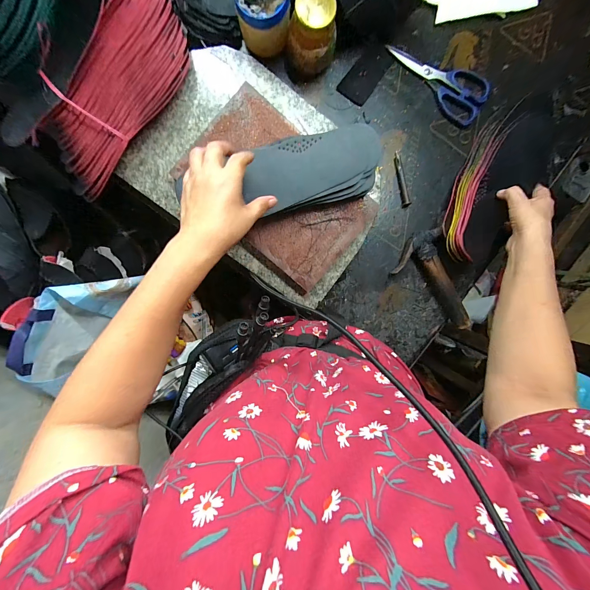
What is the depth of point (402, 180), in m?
0.47
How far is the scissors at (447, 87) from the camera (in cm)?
45.7
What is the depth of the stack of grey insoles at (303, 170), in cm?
40.8
